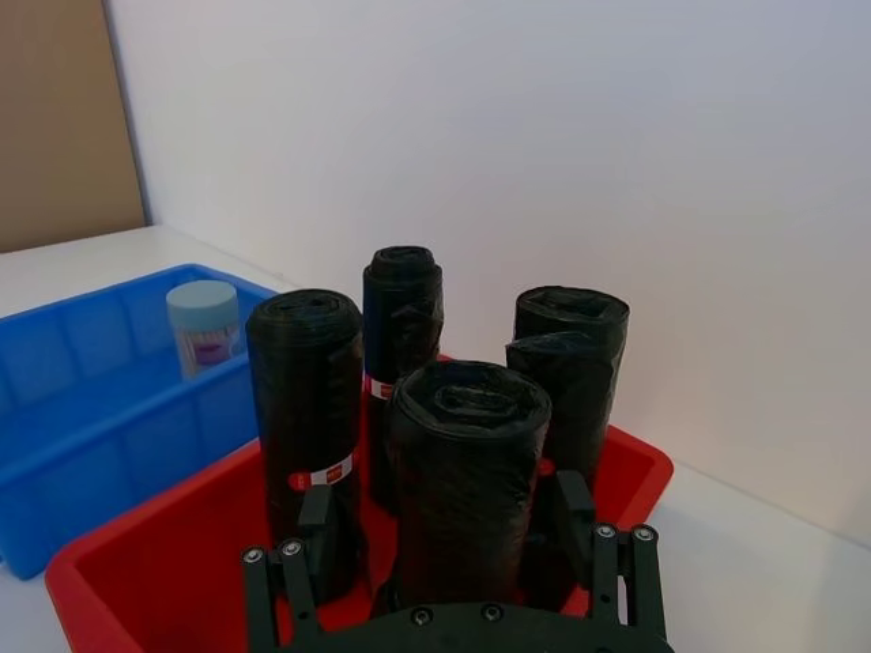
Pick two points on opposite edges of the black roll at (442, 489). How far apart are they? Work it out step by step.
Physical size ≈ 4.4 cm
Endpoints: (394, 486), (533, 496)
Size in the image = √((533 - 394)² + (496 - 486)²) = 139 px
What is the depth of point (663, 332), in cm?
36.0
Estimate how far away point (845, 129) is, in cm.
26.5
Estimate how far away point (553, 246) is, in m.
0.39
